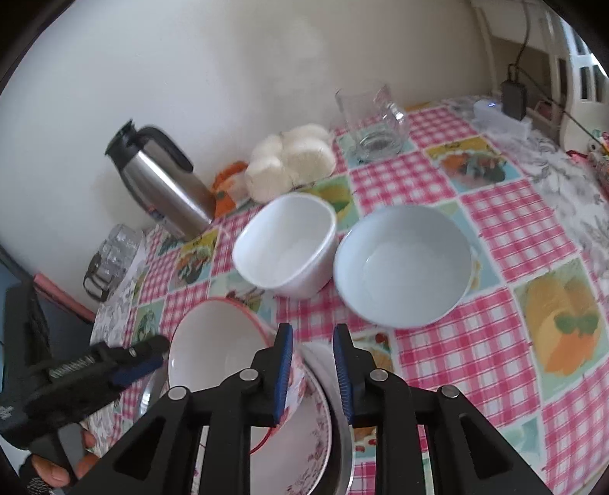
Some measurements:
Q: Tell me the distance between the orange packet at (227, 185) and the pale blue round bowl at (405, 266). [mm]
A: 349 mm.
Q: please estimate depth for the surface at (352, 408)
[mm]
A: 63 mm.
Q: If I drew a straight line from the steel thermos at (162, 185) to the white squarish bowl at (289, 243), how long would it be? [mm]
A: 281 mm.
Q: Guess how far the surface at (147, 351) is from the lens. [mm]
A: 149 mm.
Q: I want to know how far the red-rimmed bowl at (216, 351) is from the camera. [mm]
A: 159 mm.
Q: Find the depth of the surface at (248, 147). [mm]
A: 526 mm.
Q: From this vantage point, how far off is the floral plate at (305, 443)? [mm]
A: 136 mm.
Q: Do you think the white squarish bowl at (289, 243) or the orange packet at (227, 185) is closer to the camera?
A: The white squarish bowl.
